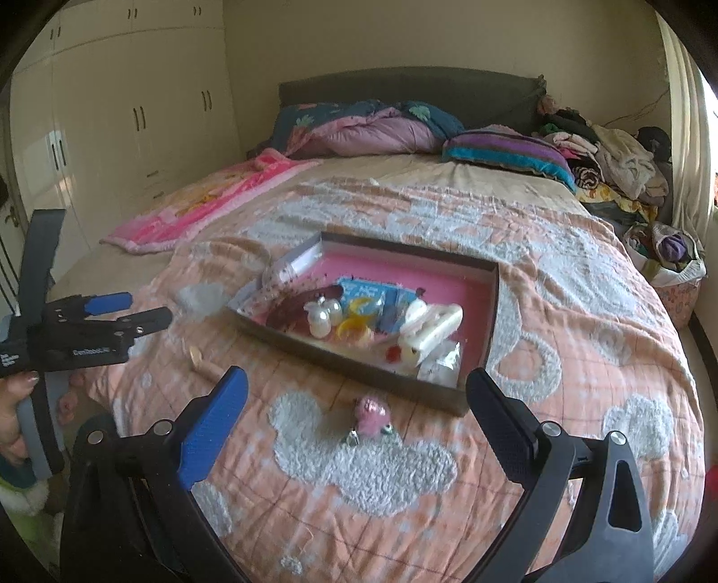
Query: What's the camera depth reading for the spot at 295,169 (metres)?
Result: Its depth is about 1.110 m.
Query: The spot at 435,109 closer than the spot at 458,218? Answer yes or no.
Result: no
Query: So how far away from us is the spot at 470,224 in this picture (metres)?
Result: 0.549 m, roughly.
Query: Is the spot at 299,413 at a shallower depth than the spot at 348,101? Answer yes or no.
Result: yes
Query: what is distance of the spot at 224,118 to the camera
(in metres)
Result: Roughly 2.194 m from the viewpoint.
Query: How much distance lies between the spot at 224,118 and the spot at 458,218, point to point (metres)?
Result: Roughly 2.827 m.
